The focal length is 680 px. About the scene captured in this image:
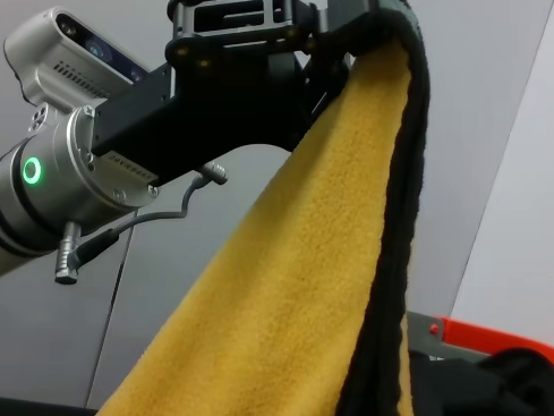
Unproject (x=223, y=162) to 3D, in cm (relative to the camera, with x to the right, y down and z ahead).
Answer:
(-5.4, -4.6, 69.6)

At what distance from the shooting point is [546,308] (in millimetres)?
695

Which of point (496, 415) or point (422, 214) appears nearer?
point (496, 415)

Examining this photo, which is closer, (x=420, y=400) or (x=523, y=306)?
(x=420, y=400)

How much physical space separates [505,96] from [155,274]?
0.438 metres

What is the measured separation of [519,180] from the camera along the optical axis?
2.521 feet

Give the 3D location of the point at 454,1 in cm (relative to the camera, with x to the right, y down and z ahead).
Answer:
(19.0, -22.0, 74.9)

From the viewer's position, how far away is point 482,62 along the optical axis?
77.2 cm

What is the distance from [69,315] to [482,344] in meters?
0.402

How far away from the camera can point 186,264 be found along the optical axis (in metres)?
0.703

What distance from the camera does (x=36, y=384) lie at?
26.75 inches

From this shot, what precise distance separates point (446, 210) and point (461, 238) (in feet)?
0.133

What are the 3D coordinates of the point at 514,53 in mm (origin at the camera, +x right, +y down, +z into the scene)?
(265, -172, 783)

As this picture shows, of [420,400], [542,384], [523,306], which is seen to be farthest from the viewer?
[523,306]

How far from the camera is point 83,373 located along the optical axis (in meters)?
0.691

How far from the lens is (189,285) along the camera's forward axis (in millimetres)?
708

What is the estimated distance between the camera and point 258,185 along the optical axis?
0.711m

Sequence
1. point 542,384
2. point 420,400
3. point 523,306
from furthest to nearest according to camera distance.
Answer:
point 523,306, point 542,384, point 420,400

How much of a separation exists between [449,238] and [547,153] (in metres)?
0.139

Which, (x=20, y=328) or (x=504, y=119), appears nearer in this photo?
(x=20, y=328)

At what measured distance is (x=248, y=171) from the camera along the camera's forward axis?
0.707 meters

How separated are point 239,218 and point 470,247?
11.16 inches

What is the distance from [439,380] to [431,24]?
0.408 meters
